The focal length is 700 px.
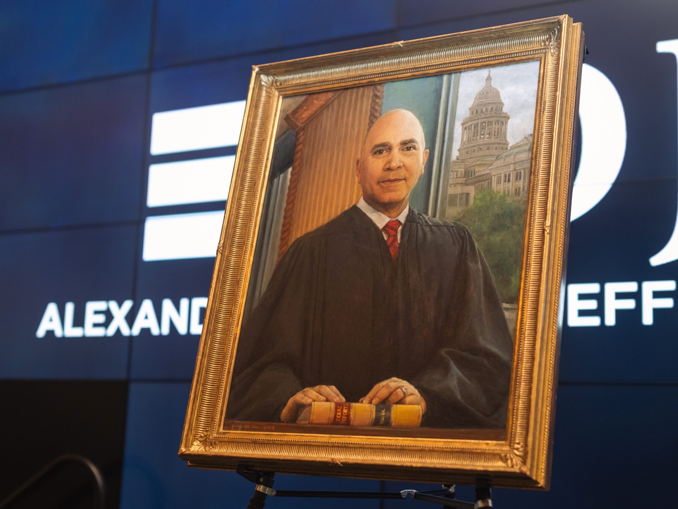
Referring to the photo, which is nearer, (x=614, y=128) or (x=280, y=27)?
(x=614, y=128)

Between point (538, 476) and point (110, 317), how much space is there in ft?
7.60

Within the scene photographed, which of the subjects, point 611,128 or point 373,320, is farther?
point 611,128

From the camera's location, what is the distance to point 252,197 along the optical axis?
2178 millimetres

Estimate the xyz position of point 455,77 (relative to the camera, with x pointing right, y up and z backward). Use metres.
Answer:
(0.35, 0.53, -2.09)

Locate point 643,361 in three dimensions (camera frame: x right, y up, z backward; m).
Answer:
(1.05, -0.37, -2.40)

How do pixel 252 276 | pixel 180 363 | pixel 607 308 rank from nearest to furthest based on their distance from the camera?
1. pixel 252 276
2. pixel 607 308
3. pixel 180 363

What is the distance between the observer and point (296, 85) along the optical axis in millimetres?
2303

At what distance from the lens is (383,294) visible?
193cm

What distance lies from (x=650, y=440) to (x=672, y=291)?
0.51m

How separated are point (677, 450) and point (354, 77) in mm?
1621

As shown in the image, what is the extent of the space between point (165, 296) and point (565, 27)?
6.79ft

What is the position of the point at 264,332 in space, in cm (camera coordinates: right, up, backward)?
(-21, -23, -202)

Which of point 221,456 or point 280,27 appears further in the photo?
point 280,27

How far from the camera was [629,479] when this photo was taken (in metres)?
2.36

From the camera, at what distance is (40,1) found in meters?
3.75

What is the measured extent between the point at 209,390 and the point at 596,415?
4.45 feet

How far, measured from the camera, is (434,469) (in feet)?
5.30

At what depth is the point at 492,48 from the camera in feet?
6.68

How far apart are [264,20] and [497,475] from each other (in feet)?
7.94

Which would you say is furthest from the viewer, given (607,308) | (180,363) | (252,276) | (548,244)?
(180,363)

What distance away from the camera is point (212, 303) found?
6.79ft

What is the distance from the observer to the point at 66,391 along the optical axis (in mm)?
3259
